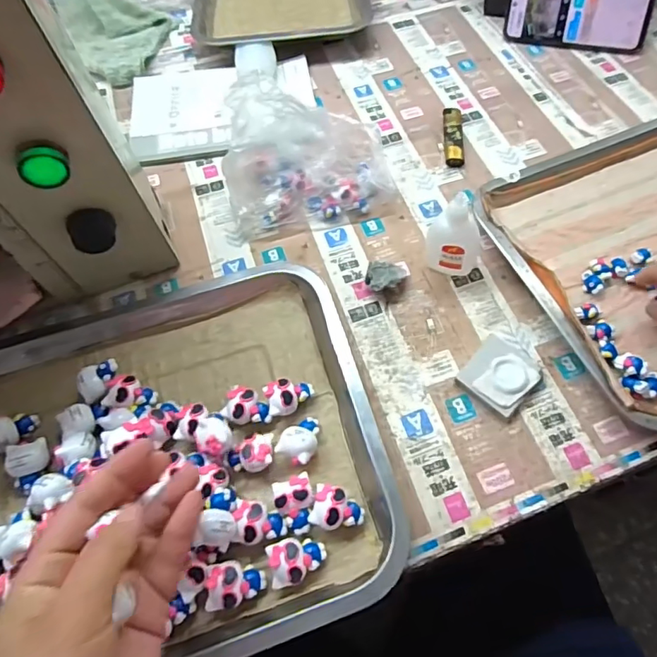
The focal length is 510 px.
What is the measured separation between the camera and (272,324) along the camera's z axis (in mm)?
431

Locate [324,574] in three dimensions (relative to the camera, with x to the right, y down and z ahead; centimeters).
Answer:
(0.0, 15.5, 33.9)

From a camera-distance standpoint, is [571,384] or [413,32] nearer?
[571,384]

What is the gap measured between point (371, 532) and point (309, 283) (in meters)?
0.193

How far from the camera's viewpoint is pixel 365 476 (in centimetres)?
36.3

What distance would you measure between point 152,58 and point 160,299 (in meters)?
0.334

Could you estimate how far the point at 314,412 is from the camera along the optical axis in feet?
1.276

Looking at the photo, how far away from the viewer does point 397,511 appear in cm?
33.8

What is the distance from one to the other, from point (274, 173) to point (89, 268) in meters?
0.181

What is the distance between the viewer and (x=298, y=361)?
0.414 m

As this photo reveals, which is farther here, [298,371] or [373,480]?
[298,371]

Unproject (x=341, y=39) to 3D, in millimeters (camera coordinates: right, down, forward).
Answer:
(19, -354, 605)

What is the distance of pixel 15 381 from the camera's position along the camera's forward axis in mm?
433

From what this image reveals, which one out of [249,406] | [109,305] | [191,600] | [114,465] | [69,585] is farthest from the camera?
[109,305]

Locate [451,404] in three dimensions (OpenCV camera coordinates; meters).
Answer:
(0.096, 0.057, 0.387)

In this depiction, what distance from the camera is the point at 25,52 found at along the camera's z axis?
28.8 cm

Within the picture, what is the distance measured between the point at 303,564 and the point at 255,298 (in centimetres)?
20.9

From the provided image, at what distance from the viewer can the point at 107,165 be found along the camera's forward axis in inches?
14.42

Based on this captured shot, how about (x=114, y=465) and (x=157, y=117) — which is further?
(x=157, y=117)

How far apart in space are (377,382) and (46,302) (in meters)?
0.283

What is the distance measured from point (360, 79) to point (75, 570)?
0.533m

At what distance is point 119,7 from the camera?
0.630 metres

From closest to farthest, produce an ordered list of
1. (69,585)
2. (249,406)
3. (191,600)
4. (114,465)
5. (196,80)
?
1. (69,585)
2. (114,465)
3. (191,600)
4. (249,406)
5. (196,80)
